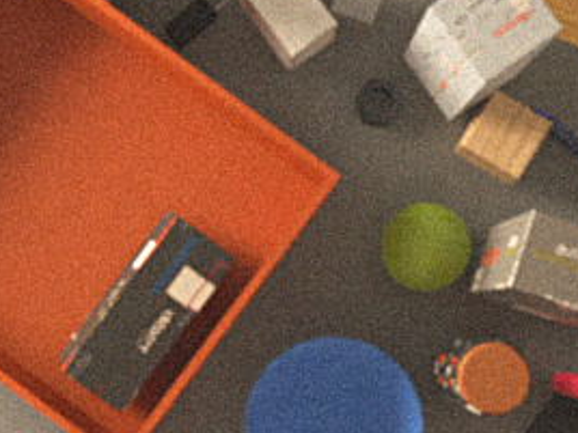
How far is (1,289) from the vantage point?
129.8 centimetres

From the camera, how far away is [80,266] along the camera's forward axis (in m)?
1.301

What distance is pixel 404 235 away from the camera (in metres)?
1.246

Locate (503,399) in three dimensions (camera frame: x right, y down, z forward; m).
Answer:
(0.170, 0.145, 1.160)

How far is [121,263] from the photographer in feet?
4.270

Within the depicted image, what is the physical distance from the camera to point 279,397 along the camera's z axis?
4.216 ft

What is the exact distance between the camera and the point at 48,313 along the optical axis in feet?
4.256

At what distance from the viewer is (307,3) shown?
4.101 feet

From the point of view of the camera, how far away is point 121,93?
1.313 m

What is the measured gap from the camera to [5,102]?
1310 millimetres
